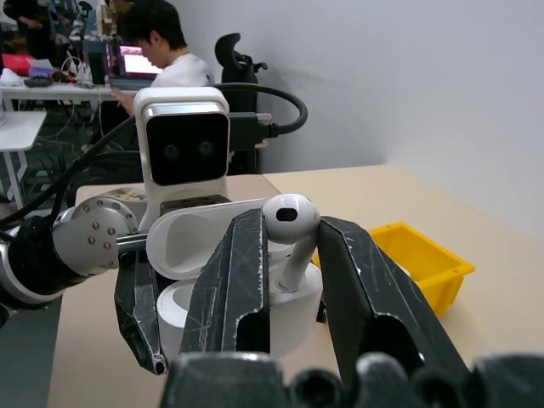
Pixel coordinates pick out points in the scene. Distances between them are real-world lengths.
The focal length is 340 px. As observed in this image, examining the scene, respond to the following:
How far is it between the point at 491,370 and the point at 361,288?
0.077 feet

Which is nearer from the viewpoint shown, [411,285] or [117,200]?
[411,285]

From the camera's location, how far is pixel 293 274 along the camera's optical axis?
10.7 centimetres

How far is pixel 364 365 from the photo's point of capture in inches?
1.97

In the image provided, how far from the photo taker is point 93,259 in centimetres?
24.7

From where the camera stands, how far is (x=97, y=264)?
0.251 m

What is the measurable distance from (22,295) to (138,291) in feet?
0.599

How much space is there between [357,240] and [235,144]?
0.118m

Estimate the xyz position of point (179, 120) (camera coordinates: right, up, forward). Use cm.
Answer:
(-3.8, 3.7, 14.8)

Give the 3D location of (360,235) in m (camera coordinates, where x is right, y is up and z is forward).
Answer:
(0.022, -0.008, 0.078)

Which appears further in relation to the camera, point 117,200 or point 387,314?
point 117,200

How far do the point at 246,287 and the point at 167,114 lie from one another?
107mm

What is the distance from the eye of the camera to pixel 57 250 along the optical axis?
0.811 ft

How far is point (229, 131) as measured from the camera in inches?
6.79

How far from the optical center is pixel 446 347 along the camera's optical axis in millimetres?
57

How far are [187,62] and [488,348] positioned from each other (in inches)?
50.90

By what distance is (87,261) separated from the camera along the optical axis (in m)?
0.249

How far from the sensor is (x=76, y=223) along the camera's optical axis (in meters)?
0.241

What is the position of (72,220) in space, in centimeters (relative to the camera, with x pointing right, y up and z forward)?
(-14.1, -1.3, 24.3)

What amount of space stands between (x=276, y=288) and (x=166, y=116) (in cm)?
8.8

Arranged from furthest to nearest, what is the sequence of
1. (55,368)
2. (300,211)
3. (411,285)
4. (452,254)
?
(452,254) → (55,368) → (300,211) → (411,285)

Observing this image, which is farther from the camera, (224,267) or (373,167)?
(373,167)

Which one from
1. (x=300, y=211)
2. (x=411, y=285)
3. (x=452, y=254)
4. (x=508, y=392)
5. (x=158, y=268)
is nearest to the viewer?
(x=508, y=392)
